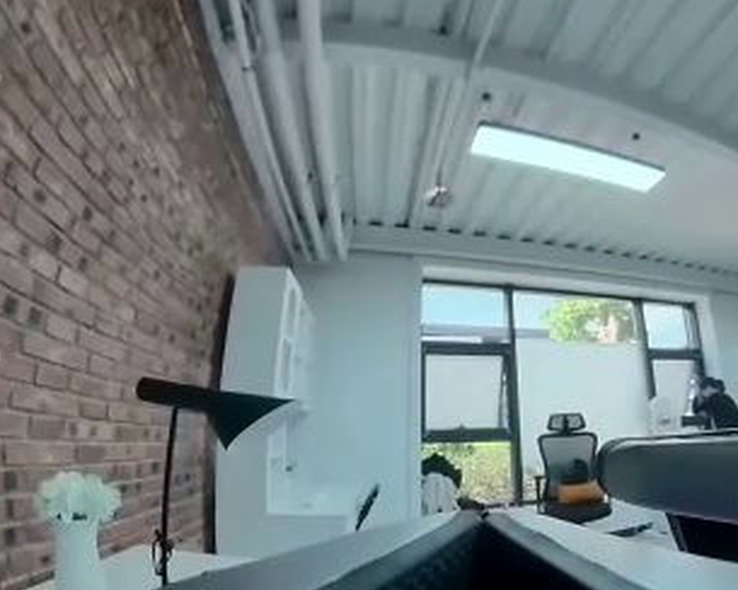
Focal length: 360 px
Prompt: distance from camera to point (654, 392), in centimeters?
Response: Roughly 307.8 cm

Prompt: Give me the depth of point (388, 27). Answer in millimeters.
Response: Roughly 1600 mm

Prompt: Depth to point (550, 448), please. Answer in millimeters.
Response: Roughly 2608 mm

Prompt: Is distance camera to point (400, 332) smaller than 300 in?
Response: Yes

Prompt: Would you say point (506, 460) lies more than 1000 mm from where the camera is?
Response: Yes

